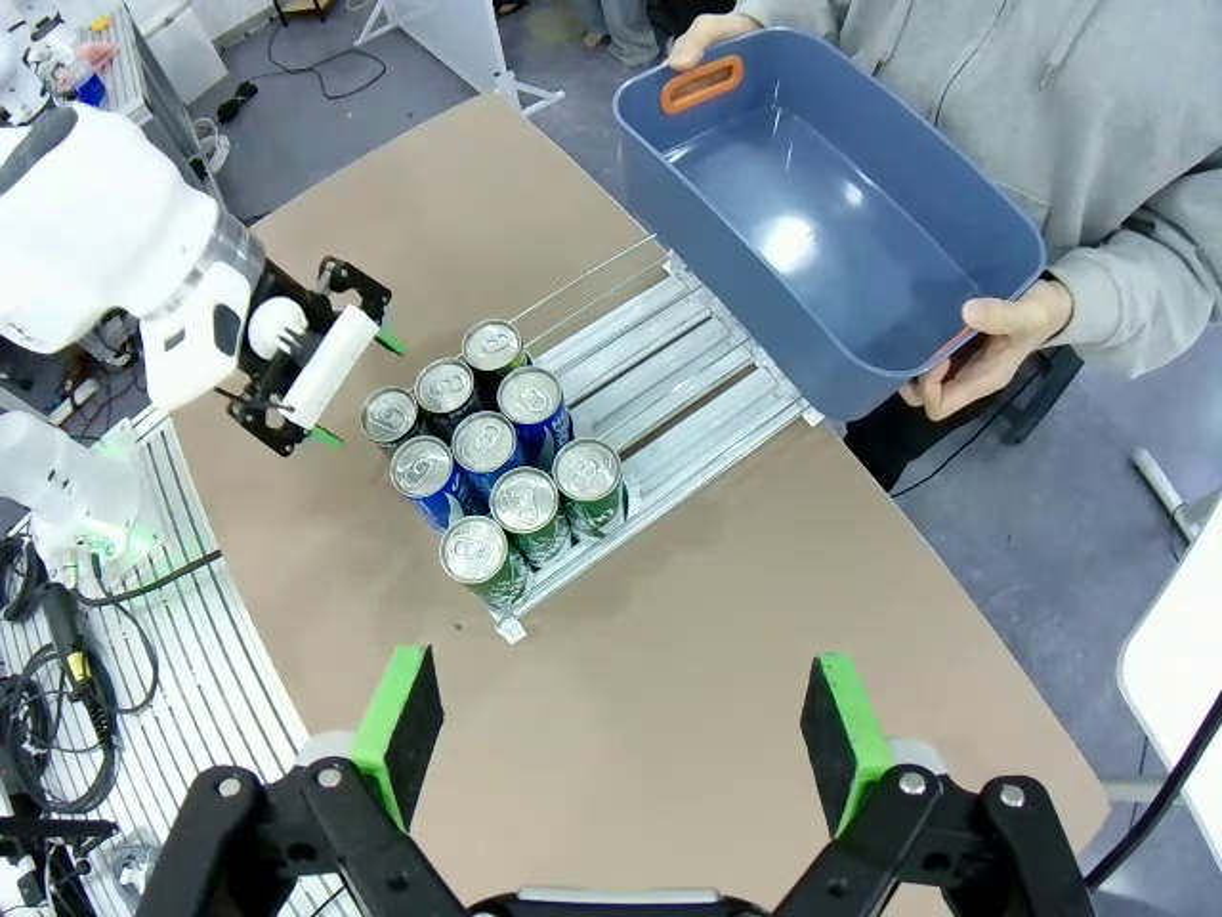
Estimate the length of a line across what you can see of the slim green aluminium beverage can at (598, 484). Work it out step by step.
Real size ≈ 4.3 cm
Opposite edges: (566, 496), (620, 477)
Apparent size = √((620 − 566)² + (496 − 477)²) = 57 px
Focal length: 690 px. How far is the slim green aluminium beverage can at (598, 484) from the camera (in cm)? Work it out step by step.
Distance from the camera = focal length × real size ÷ apparent size = 690 × 4.3 ÷ 57 = 52.1 cm
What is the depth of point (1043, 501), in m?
1.535
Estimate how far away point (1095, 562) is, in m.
1.472
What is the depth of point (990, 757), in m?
0.548
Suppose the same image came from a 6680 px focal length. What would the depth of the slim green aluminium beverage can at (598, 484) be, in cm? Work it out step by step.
Distance from the camera = focal length × real size ÷ apparent size = 6680 × 4.3 ÷ 57 = 503.9 cm
